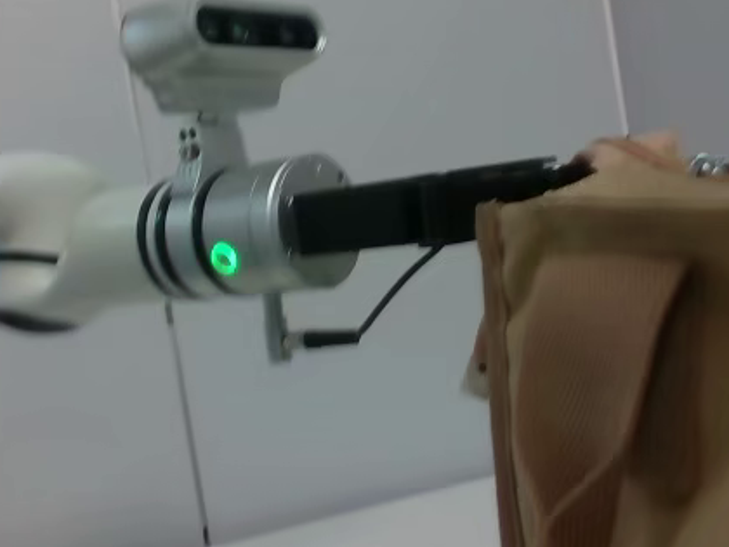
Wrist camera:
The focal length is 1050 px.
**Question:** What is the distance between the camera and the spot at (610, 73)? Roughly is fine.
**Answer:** Approximately 0.91 meters

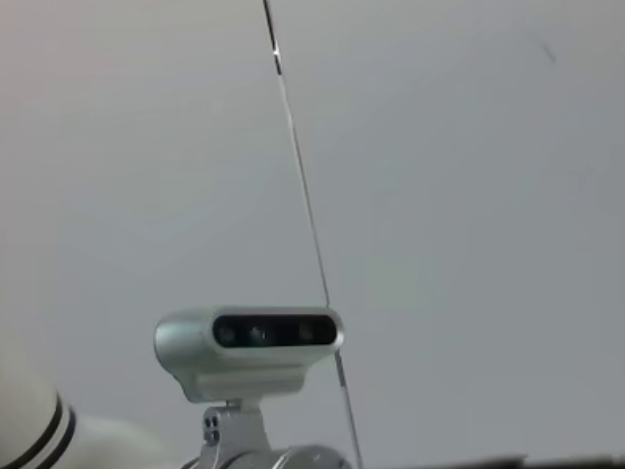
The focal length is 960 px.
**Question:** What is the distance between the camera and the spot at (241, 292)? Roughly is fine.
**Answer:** Approximately 0.84 meters

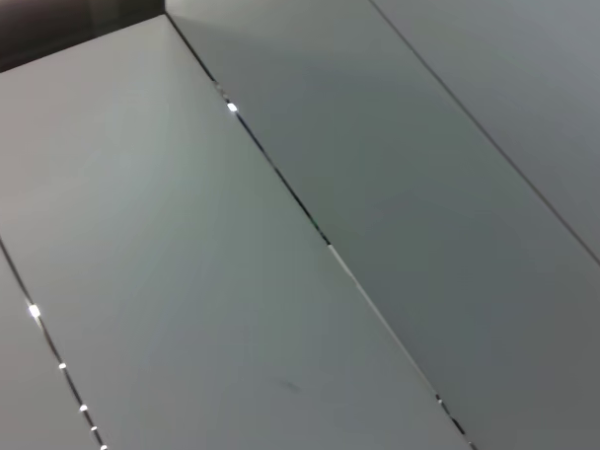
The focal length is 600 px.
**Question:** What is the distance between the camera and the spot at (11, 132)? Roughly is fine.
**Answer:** Approximately 0.98 meters

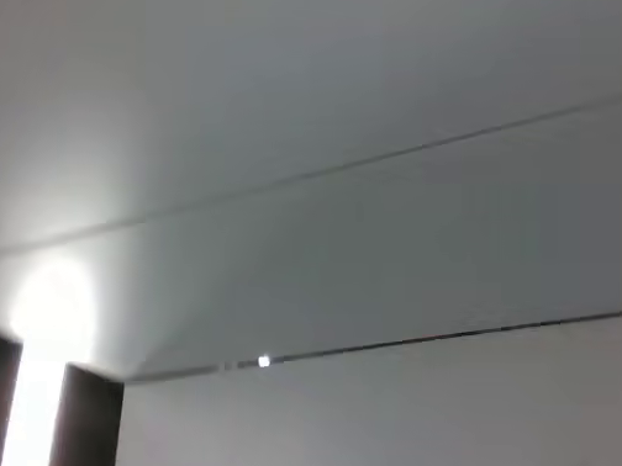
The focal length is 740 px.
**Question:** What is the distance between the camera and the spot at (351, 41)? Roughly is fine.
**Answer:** Approximately 0.49 meters

